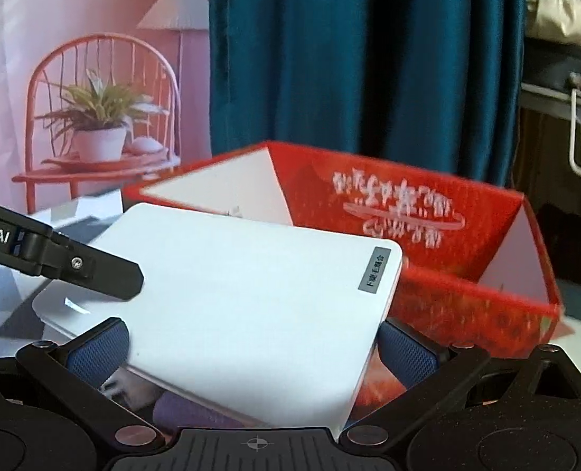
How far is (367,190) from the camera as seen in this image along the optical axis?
41.9 centimetres

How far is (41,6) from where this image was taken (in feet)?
2.263

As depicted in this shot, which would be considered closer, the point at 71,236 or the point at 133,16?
the point at 71,236

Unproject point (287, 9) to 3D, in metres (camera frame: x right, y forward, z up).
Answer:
(0.002, 0.474, 0.306)

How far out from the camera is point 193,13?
2.923ft

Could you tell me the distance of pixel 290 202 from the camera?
0.468 m

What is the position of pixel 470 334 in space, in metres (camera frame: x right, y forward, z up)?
(0.095, 0.188, -0.052)

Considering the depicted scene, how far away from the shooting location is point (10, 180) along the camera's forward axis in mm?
818

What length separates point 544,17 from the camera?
0.449 meters

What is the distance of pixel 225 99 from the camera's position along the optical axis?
595 mm

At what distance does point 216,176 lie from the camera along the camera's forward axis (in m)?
0.375

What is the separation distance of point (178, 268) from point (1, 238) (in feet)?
0.271

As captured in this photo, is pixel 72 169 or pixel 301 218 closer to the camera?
pixel 301 218

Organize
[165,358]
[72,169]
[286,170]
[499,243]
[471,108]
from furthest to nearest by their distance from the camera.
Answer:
[72,169]
[471,108]
[286,170]
[499,243]
[165,358]

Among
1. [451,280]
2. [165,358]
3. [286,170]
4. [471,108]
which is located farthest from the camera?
[471,108]

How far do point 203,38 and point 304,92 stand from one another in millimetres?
570

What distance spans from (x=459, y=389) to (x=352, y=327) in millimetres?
69

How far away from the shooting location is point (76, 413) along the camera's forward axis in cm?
5.8

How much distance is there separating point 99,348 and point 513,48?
60.0 centimetres

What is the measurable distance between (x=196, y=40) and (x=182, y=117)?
0.213 meters

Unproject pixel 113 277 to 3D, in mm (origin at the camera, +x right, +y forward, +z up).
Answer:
(-72, 151, -18)

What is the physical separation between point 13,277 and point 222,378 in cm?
37.4

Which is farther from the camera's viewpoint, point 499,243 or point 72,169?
point 72,169
